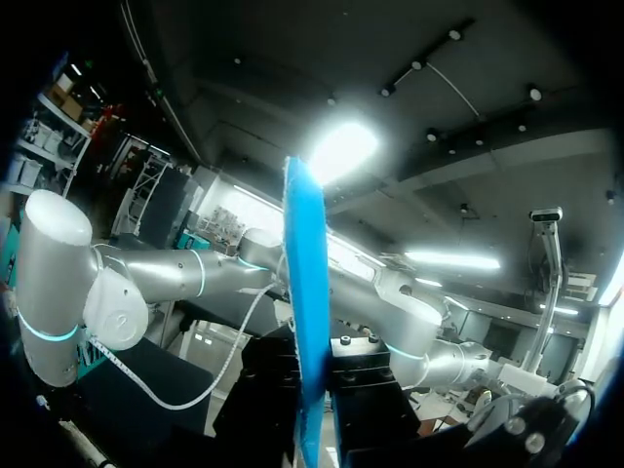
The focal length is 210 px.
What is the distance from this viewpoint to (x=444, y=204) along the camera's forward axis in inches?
119.46

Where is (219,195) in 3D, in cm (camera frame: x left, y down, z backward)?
(235.3, -103.5, -459.0)

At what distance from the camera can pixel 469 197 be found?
8.133 feet

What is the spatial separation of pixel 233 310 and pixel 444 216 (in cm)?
352.9

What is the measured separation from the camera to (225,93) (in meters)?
2.388

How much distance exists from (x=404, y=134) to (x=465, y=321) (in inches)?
247.25

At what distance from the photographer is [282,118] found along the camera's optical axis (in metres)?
2.693

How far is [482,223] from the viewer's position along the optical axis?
2.807 meters

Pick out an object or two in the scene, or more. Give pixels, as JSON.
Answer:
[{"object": "insole", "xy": [304, 292]}]

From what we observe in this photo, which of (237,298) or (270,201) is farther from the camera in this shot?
(270,201)

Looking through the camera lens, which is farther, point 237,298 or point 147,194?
point 147,194

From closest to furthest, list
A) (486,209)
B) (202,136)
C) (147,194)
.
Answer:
1. (486,209)
2. (147,194)
3. (202,136)

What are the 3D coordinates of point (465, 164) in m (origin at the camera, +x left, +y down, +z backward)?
(-1.539, -0.759, -1.621)

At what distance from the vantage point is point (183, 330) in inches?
45.18

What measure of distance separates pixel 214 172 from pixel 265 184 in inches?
55.73

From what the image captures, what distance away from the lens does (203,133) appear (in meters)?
3.500

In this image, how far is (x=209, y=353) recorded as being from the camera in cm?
119.4

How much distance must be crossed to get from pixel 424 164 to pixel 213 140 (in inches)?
170.39
